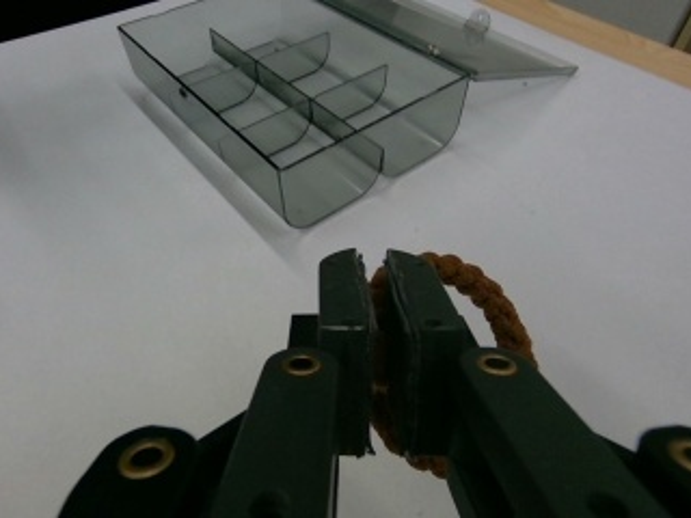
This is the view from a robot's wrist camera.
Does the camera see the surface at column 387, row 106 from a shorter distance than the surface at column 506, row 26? Yes
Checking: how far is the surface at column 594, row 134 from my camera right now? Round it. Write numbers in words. Twenty-eight centimetres
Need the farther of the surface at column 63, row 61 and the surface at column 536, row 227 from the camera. The surface at column 63, row 61
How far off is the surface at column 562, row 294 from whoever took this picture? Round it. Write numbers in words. Twenty-one centimetres
